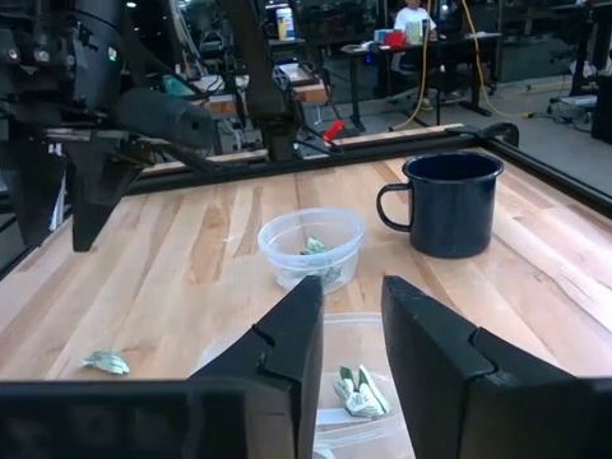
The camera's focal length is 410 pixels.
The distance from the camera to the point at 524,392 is 47 mm.
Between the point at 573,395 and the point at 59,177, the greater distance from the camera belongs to the point at 59,177.
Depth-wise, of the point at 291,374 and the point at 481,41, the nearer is the point at 291,374.
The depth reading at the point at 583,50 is 3494 mm.
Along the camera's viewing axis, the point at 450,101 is 4162 mm out.
